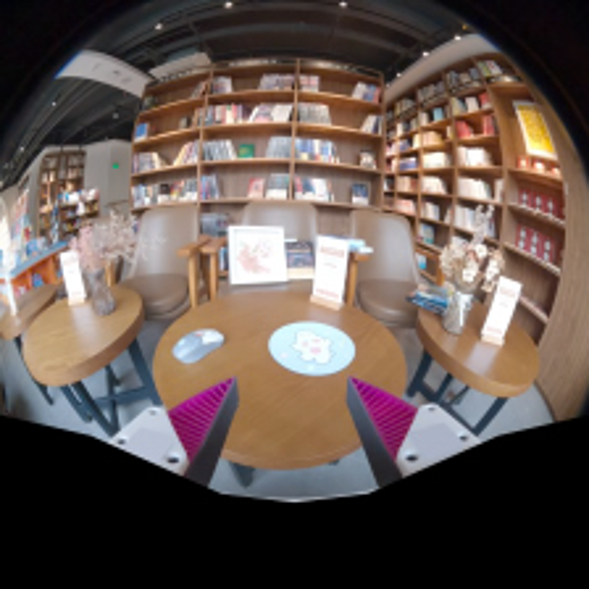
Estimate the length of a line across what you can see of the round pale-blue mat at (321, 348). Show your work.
Real size: about 19.7 cm
Opposite edges: (269, 348), (353, 348)
Size in the image = 353 - 269 = 84 px
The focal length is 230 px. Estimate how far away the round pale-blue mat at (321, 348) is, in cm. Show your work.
Depth = focal length * real size / size in the image = 230 * 19.7 / 84 = 53.9 cm
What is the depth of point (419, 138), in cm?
240.4
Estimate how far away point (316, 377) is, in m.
0.43
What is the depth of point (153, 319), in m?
0.89
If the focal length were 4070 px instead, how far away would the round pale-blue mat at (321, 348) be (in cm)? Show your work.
Depth = focal length * real size / size in the image = 4070 * 19.7 / 84 = 954.5 cm
